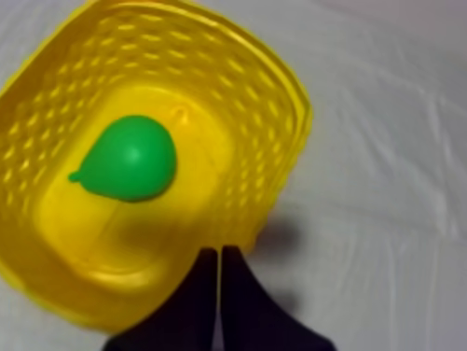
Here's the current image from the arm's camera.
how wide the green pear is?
6.6 cm
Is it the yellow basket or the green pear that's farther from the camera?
the green pear
